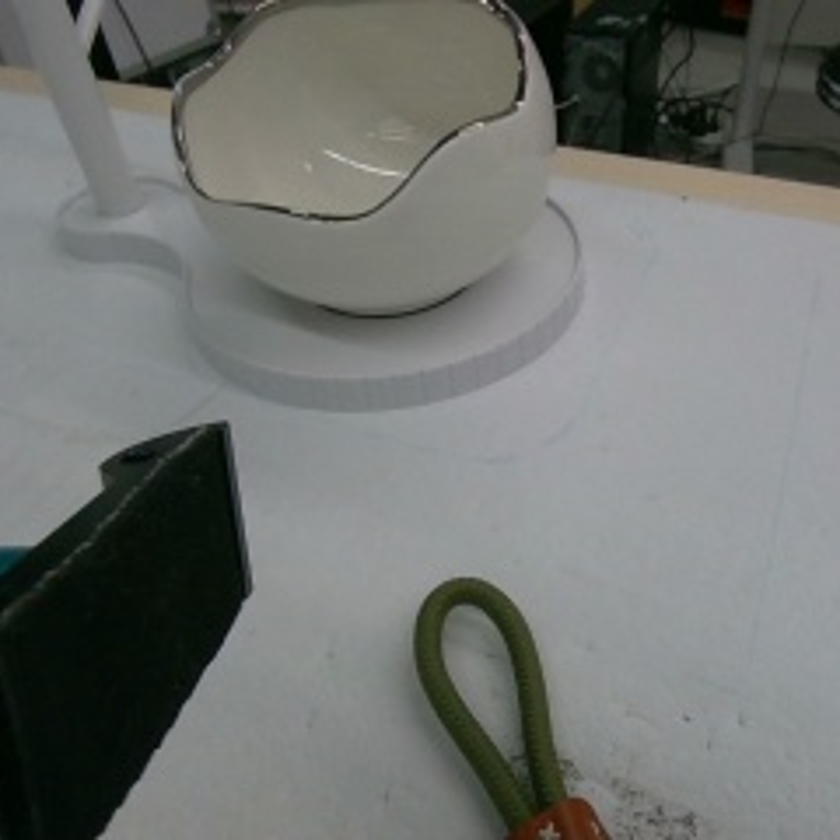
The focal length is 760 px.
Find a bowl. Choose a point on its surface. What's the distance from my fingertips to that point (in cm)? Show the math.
Where the fingertips would meet: at (580, 463), depth ≈ 11.2 cm
Bowl: at (365, 131), depth ≈ 32.4 cm
Forward = object depth - fingertip depth = 32.4 - 11.2 = 21.2 cm
Right of the fingertips ≈ -7.5 cm
Down from the fingertips ≈ -12.9 cm
Total distance = √(forward² + right² + down²) = √(21.2² + (-7.5)² + (-12.9)²) = 25.9 cm
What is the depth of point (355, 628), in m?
0.211
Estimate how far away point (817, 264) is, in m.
0.342
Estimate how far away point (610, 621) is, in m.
0.212
